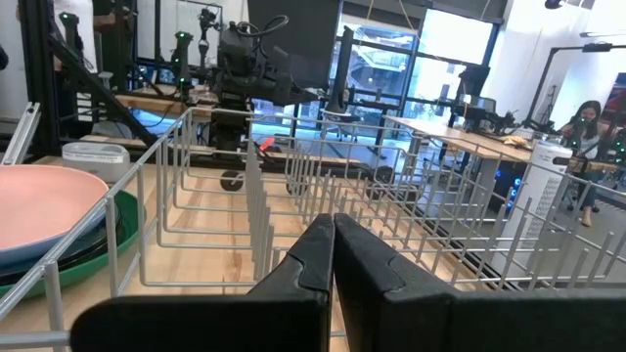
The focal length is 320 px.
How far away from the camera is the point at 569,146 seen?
2.856 meters

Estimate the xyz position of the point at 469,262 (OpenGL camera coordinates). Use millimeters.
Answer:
(235, -132, -469)

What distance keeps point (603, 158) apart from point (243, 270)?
3.774 meters

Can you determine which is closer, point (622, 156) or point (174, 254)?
point (174, 254)

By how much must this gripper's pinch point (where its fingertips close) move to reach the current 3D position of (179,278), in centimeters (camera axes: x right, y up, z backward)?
(-15.7, -9.8, -24.3)

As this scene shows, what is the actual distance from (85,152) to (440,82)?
5.096m

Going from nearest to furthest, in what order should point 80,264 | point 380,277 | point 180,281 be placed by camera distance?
point 380,277 → point 80,264 → point 180,281

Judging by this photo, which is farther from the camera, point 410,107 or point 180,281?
point 410,107

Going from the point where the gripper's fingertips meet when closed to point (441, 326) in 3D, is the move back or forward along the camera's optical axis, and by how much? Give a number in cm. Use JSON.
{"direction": "back", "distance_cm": 7.2}

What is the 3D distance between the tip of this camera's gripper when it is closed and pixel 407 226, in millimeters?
509

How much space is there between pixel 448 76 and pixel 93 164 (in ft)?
16.954

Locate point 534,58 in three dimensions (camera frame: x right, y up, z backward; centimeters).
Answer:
(312.5, 161.2, -441.1)

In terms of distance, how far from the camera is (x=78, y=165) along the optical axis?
54.8 cm

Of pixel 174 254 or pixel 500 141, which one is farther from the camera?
pixel 500 141

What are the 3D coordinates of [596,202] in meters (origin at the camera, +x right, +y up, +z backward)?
(3.234, -0.336, -3.577)

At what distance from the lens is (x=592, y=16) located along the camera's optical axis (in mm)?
4128

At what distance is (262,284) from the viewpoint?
63 mm

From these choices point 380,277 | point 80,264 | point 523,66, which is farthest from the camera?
point 523,66

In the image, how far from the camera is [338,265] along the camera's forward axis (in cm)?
8.9

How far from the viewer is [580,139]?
2873 millimetres

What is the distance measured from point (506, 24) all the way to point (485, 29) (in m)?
0.269

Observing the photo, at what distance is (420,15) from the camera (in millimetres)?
4646

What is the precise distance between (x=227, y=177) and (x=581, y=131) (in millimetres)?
3558

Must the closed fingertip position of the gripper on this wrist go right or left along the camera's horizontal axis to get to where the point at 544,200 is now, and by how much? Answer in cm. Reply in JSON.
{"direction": "right", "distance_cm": 119.7}

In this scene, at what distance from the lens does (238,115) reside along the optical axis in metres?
0.670

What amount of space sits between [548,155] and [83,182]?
6.217 ft

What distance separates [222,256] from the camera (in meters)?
0.402
